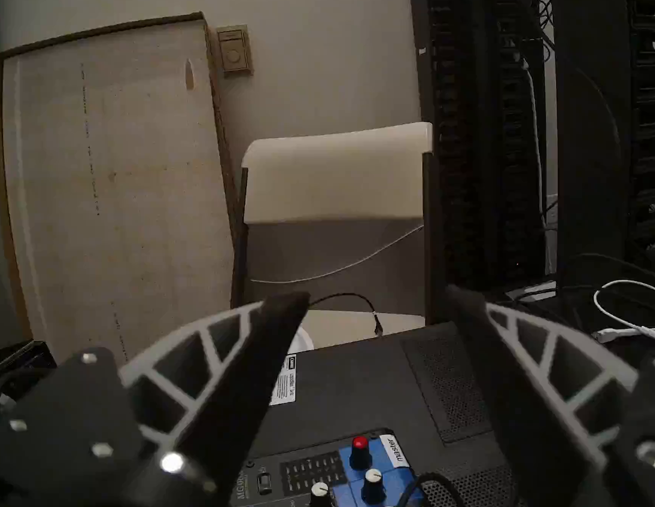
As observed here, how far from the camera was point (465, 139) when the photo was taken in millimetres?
986

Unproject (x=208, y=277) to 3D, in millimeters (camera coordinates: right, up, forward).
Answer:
(-315, -64, 1004)

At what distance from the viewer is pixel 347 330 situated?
2.825 ft

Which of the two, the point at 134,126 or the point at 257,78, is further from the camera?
the point at 257,78

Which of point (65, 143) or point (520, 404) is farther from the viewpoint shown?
point (65, 143)

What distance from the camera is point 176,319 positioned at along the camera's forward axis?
1.023 m

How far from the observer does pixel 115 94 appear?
90.0cm

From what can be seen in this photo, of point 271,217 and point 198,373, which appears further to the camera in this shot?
point 271,217

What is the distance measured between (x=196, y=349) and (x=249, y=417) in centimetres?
2.2

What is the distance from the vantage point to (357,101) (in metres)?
1.073

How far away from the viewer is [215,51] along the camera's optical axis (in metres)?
0.973

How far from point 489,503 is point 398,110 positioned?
106.4 centimetres

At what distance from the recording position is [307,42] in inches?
39.33

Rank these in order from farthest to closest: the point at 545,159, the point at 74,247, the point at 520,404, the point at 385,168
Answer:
the point at 545,159 > the point at 74,247 > the point at 385,168 > the point at 520,404

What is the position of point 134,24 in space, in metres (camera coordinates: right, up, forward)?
(-0.510, 0.572, 0.856)

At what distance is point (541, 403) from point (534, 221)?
1.226 metres

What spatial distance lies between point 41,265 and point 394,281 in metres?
1.044

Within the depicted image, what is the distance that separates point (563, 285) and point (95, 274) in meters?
1.092

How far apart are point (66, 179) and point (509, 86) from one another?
1247mm

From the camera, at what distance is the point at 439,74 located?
35.89 inches

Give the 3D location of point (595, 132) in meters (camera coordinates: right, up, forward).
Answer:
(0.347, 0.152, 0.411)

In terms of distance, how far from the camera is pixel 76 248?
0.978 metres

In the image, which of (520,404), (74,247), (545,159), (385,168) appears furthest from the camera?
(545,159)
